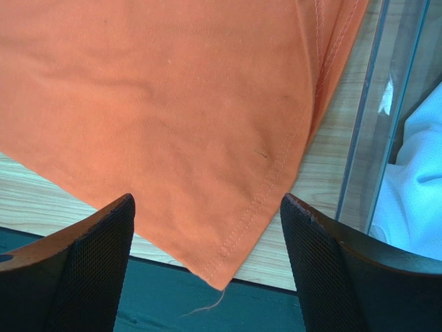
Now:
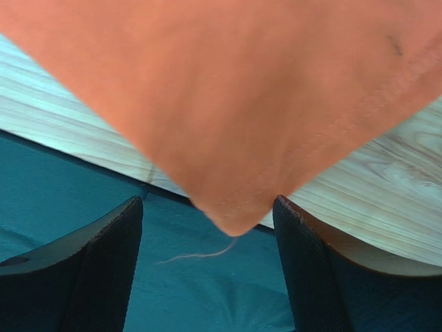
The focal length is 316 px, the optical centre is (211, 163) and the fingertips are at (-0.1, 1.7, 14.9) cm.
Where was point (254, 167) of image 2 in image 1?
[217, 241]
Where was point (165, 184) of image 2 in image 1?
[174, 262]
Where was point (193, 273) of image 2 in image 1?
[215, 325]
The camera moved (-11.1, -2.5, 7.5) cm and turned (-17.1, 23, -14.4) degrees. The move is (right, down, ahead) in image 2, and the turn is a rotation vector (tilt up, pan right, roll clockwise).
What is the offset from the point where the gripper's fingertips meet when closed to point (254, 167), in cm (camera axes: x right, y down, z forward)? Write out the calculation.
In image 1: (217, 241)
Lens distortion: small
Corrected for the turn = (217, 241) rotated by (17.1, -23, 14.4) degrees = (77, 129)
Disparity in x = 77 - 254 = -177 px
Pixels from centre = 77 - 211 = -134 px
Depth = (focal length * move right - pixels from centre * move ahead) / disparity = (316 * (-11.1) - (-134) * 7.5) / (-177) = (-3507.6 - (-1005)) / (-177) = -2502.6 / (-177) = 14.1 cm
Right of the camera = (x - centre x) * depth / focal length = (254 - 211) * 14.1 / 316 = 1.9 cm
Down from the camera = (y - centre y) * depth / focal length = (167 - 163) * 14.1 / 316 = 0.2 cm
Offset = (right, down, depth) - fingertips = (1.9, 0.2, 14.1) - (-0.1, 1.7, 14.9) = (2.0, -1.5, -0.8) cm
If I closed now, would that point be between the fingertips? maybe
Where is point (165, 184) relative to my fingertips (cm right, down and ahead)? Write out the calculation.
In image 1: (174, 262)
Lens distortion: small
Corrected for the turn = (174, 262) rotated by (17.1, -23, 14.4) degrees = (21, 141)
Disparity in x = 21 - 165 = -144 px
Pixels from centre = 21 - 211 = -190 px
Depth = (focal length * move right - pixels from centre * move ahead) / disparity = (316 * (-11.1) - (-190) * 7.5) / (-144) = (-3507.6 - (-1425)) / (-144) = -2082.6 / (-144) = 14.5 cm
Right of the camera = (x - centre x) * depth / focal length = (165 - 211) * 14.5 / 316 = -2.1 cm
Down from the camera = (y - centre y) * depth / focal length = (184 - 163) * 14.5 / 316 = 1.0 cm
Offset = (right, down, depth) - fingertips = (-2.1, 1.0, 14.5) - (-0.1, 1.7, 14.9) = (-2.0, -0.7, -0.4) cm
If I closed now, would that point be between the fingertips? yes
